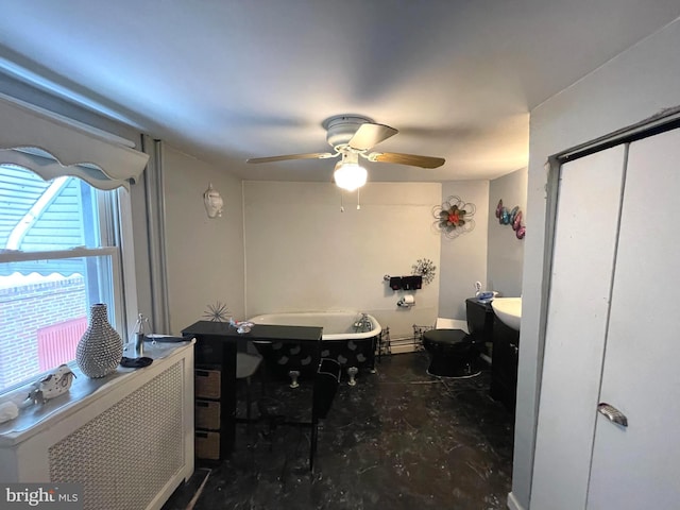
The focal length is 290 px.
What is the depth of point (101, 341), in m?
1.246
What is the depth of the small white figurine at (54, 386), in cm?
108.3
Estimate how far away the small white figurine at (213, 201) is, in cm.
258.2
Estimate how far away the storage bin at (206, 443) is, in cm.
185.0
